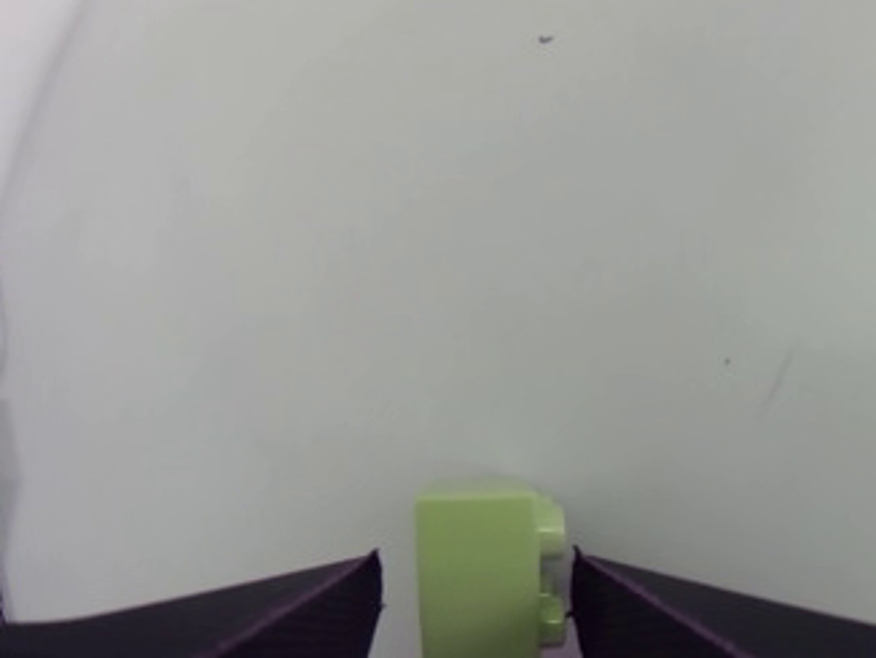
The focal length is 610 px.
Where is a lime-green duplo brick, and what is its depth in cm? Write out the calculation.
Location: (490, 530)
Edges: (420, 582), (546, 582)
Size in the image = 546 - 420 = 126 px
Real size ~ 1.9 cm
Depth = focal length * real size / size in the image = 610 * 1.9 / 126 = 9.2 cm
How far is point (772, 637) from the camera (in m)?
0.05
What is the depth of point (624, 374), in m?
0.11
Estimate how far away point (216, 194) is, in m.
0.19
